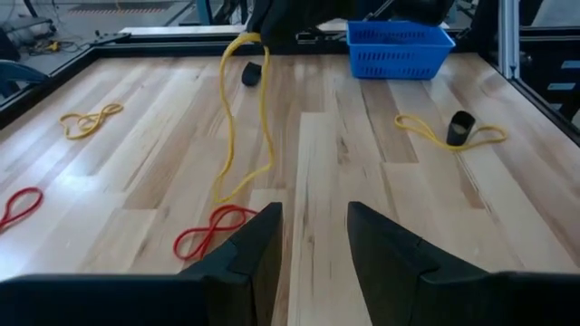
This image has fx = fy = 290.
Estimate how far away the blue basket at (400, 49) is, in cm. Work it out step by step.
Actual span: about 14.0 cm
Edge pixels: (350, 50), (449, 50)
Span in pixels = 449 - 350 = 99 px
Distance from the camera = focal length * actual span / span in pixels = 290 * 14.0 / 99 = 41.0 cm
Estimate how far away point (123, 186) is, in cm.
30.7
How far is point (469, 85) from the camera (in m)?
0.437
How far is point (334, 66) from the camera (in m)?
0.505
